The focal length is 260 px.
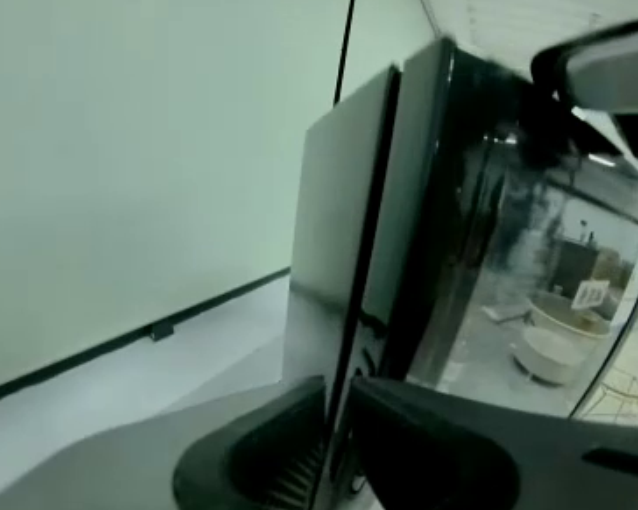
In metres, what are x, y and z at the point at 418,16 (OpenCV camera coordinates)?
(0.817, -2.025, 1.683)

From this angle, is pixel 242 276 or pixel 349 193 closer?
pixel 349 193

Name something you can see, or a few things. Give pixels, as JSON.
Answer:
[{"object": "fridge door", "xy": [549, 251]}]

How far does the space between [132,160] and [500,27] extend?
371.6 cm

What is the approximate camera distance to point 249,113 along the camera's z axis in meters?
0.806

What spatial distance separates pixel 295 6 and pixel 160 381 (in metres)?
1.356

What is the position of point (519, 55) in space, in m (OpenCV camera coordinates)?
(2.507, -2.524, 2.318)

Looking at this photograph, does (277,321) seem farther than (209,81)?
Yes

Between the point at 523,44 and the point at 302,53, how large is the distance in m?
3.309

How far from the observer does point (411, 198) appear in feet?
0.369

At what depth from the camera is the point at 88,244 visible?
527 mm

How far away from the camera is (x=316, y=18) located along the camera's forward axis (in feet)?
2.864

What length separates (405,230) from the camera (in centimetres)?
11.2

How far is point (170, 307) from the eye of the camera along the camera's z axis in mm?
784

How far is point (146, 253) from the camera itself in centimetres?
66.7

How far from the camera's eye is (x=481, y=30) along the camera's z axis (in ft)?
7.333

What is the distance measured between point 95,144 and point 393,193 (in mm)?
682

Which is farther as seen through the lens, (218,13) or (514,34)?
(514,34)
